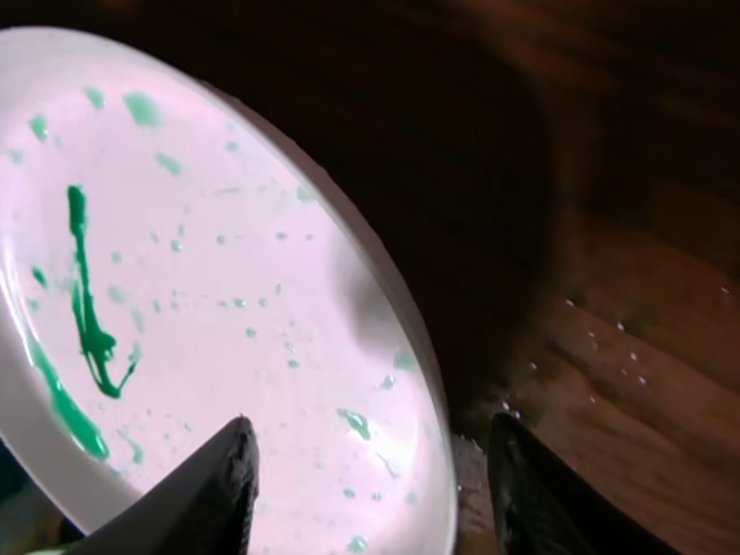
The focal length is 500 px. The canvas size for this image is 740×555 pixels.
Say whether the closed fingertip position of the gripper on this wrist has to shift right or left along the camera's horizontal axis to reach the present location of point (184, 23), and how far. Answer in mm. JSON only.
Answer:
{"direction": "left", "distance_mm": 51}

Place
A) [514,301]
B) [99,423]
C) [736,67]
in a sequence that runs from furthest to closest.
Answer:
[99,423] > [514,301] > [736,67]

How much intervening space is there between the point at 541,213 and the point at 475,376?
0.168ft

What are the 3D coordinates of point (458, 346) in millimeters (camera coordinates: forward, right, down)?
(146, 26, 20)

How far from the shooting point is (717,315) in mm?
124

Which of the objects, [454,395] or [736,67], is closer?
[736,67]

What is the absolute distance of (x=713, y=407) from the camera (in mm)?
131

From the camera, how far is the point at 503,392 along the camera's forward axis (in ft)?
0.483

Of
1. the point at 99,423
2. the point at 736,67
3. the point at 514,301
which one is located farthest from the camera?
the point at 99,423

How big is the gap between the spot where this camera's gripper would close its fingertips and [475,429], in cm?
6.9

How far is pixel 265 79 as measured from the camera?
13.8cm

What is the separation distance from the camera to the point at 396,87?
12.8cm

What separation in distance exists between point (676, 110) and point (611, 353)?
0.205 feet

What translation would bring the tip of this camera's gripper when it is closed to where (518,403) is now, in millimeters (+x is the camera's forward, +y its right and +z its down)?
(52, 45, 2)

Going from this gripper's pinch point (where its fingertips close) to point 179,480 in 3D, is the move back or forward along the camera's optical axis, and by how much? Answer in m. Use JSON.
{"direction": "back", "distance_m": 0.027}

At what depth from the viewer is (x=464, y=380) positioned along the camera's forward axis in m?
0.149

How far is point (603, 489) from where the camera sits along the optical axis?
14.8cm

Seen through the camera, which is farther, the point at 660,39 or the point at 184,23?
the point at 184,23

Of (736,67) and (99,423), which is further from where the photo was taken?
(99,423)

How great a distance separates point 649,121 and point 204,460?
117 mm

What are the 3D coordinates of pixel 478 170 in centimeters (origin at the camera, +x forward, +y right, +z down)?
(12.9, 2.8, -2.8)

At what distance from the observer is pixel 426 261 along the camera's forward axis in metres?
0.141

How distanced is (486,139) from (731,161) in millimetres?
55

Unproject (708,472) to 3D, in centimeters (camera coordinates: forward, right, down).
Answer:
(13.7, 9.3, 5.3)

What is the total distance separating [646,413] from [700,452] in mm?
18

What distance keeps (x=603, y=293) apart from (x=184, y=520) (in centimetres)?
11.2

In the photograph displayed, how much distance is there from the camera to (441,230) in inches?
5.40
